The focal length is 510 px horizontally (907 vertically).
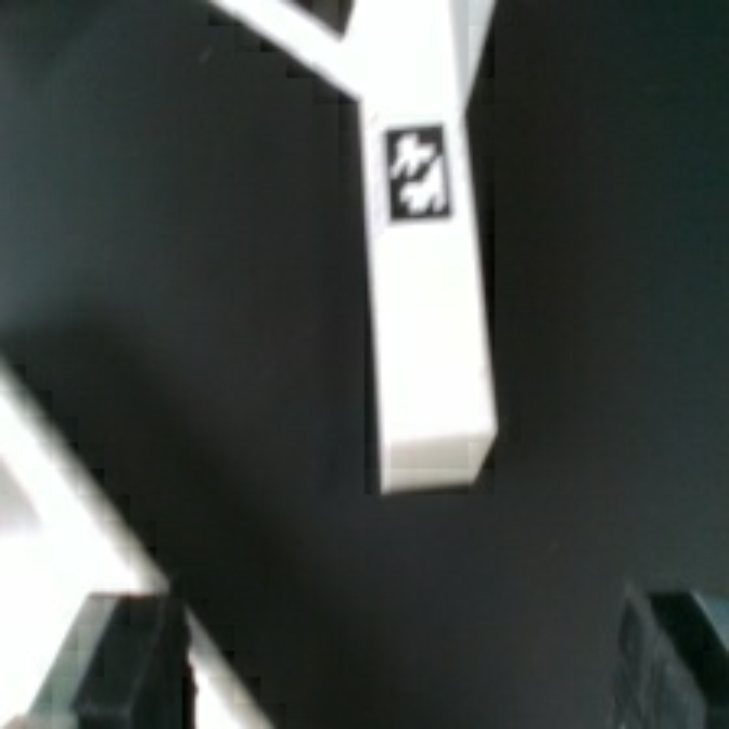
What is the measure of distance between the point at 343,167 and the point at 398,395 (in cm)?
7.1

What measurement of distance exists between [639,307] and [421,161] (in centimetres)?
8.6

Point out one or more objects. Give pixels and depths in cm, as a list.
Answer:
- tag [418,174]: 15.9 cm

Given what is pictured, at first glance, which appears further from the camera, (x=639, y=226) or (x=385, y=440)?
(x=639, y=226)

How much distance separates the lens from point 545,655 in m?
0.158

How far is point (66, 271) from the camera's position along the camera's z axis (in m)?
0.184

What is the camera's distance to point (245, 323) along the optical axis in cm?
18.0

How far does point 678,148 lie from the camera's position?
197 millimetres

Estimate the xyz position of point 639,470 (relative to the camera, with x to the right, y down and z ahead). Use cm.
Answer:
(8.9, 2.1, 17.1)

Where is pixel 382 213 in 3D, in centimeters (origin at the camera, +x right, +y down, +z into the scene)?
(0.4, -2.5, 15.5)

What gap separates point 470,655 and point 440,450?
0.131 ft

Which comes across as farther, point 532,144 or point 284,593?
point 532,144

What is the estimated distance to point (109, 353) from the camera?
178 millimetres

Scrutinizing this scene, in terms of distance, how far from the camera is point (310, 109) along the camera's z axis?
0.653 ft

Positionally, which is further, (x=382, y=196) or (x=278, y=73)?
(x=278, y=73)

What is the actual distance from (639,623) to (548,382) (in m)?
0.100

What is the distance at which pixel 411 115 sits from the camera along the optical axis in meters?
0.163

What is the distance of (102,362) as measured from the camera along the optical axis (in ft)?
0.580
